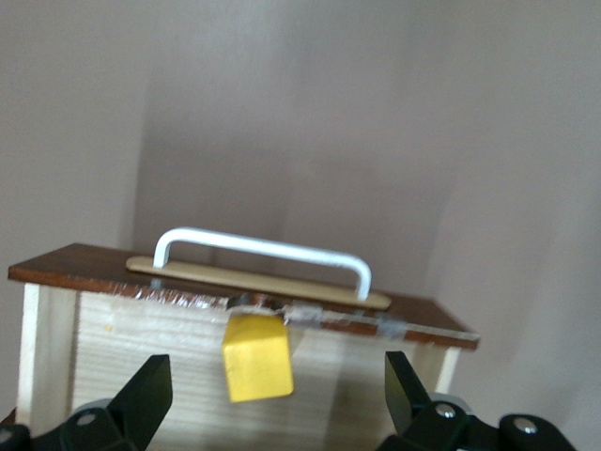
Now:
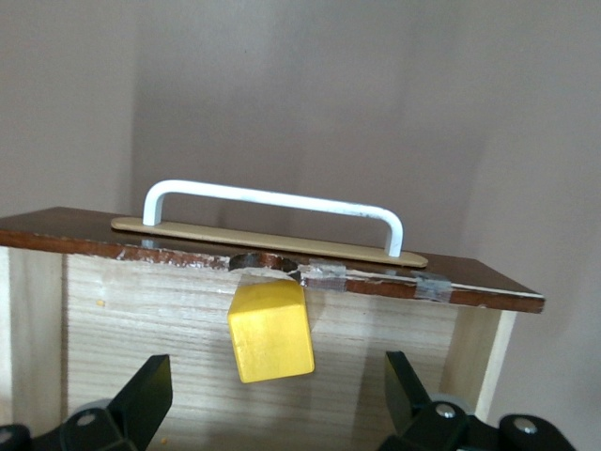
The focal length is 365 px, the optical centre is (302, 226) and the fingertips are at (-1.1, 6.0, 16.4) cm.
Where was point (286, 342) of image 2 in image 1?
[270, 369]
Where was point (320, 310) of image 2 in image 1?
[300, 338]
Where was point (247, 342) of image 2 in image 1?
[237, 368]
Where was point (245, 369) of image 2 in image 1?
[234, 390]
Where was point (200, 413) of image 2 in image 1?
[191, 427]
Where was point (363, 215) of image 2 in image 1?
[337, 266]
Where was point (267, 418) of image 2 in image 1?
[249, 432]
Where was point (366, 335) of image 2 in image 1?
[338, 361]
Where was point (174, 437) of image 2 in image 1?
[166, 447]
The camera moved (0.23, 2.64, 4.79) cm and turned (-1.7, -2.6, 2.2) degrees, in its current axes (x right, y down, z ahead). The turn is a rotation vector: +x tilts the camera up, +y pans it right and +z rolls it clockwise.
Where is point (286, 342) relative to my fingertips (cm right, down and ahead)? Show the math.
Match in image 1: (270, 369)
Lens distortion: small
With the camera's turn undone = (270, 369) rotated by (1.7, 2.6, -2.2) degrees = (292, 357)
Disparity in y = 357 - 342 = 15 px
Pixels from centre = 357 - 226 = 131 px
Depth = (focal length × move down - pixels from centre × move ahead) / disparity = (365 × 2.64 - 131 × 4.79) / 15 = (963.6 - 627.49) / 15 = 336.11 / 15 = 22.4 cm
Right of the camera = (x - centre x) × depth / focal length = (286 - 302) × 22.4 / 365 = -1.0 cm
Down from the camera = (y - centre y) × depth / focal length = (342 - 226) × 22.4 / 365 = 7.1 cm
Offset = (right, down, depth) - fingertips = (-1.0, 7.1, 22.4) - (-1.1, 6.0, 16.4) = (0.1, 1.1, 6.0) cm
Would the fingertips close on that exact spot? no
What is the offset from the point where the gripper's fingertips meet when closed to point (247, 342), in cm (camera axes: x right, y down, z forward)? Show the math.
Match in image 1: (237, 368)
Lens distortion: small, but the shift is too small to rely on once the turn is undone
Depth by eye ≈ 22.6 cm
Right of the camera = (x - centre x) × depth / focal length = (247 - 302) × 22.6 / 365 = -3.4 cm
Down from the camera = (y - centre y) × depth / focal length = (342 - 226) × 22.6 / 365 = 7.2 cm
Offset = (right, down, depth) - fingertips = (-3.4, 7.2, 22.6) - (-1.1, 6.0, 16.4) = (-2.3, 1.2, 6.2) cm
Would the fingertips close on that exact spot? no
